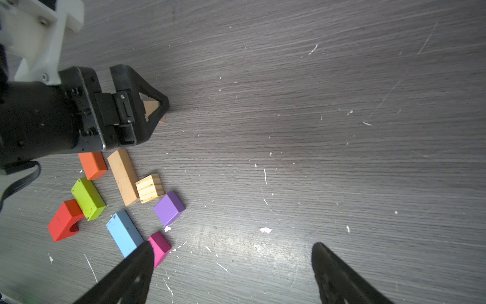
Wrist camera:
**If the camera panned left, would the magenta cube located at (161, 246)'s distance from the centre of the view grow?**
No

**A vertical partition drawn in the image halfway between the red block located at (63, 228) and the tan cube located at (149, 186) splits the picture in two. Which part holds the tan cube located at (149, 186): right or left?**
Right

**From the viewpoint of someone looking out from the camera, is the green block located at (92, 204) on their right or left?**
Left

